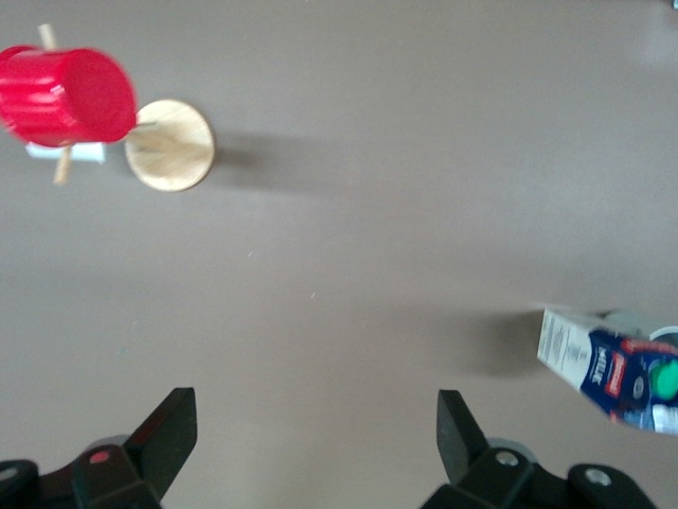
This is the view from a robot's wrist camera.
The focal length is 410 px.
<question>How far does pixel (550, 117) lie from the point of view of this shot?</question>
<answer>55.3 cm</answer>
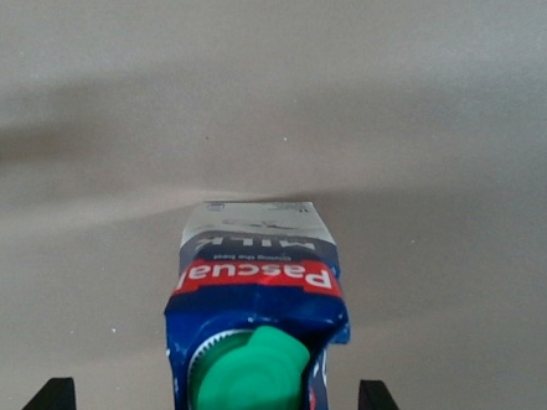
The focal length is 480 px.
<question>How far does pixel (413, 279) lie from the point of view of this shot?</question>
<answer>33.2 cm</answer>
